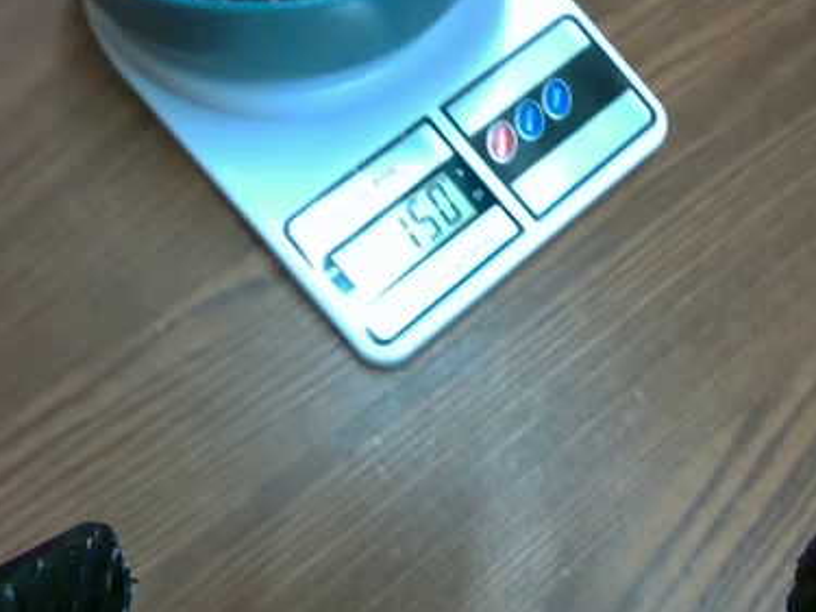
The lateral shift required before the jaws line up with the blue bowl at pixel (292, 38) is 0.05 metres to the left.
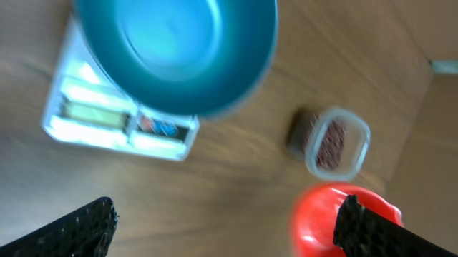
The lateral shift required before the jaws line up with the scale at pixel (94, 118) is 0.14 metres to the left.
